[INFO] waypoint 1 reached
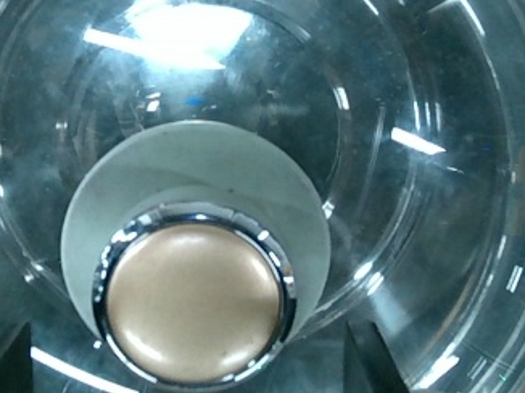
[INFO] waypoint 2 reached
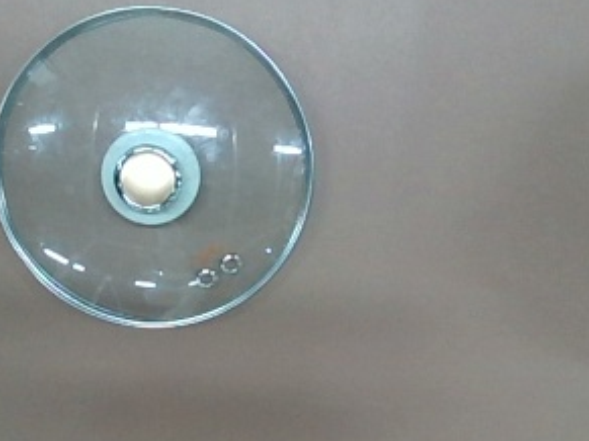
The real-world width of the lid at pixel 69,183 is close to 9.5 inches.
